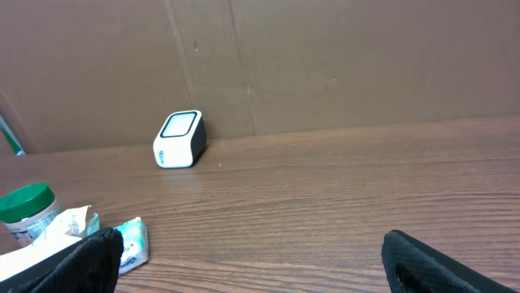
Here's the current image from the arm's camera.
The along-axis distance from the fingertips to the green-lidded jar @ (29,207) works out to twenty-three centimetres.
Measured left/right from the fingertips, the green-lidded jar @ (29,207) sits thirty-three centimetres to the left.
